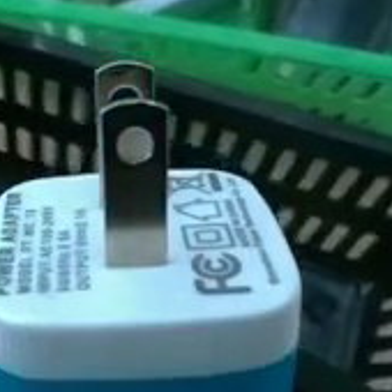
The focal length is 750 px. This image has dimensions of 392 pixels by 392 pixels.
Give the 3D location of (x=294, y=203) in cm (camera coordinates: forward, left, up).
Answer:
(17.9, -2.2, -0.2)

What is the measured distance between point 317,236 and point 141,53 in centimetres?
6.4

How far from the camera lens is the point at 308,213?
0.595ft

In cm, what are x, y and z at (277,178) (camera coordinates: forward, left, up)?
(17.4, -1.8, 0.4)

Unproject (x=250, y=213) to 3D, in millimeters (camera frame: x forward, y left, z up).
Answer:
(84, -6, -2)

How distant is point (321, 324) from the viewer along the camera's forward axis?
0.20 metres

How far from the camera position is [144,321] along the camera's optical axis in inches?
2.65

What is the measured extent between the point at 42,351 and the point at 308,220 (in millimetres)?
128

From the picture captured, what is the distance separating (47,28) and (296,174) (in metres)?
0.06

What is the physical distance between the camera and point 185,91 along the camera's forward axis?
15.7 cm

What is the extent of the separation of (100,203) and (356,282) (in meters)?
0.13

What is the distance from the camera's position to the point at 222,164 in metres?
0.17

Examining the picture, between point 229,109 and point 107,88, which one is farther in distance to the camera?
point 229,109

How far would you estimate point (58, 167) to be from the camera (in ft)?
0.62

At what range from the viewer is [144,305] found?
6.9 cm

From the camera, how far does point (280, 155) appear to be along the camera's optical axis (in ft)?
0.55

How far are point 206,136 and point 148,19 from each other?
2.8 cm

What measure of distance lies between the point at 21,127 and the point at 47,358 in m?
0.12

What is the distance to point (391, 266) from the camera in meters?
0.19
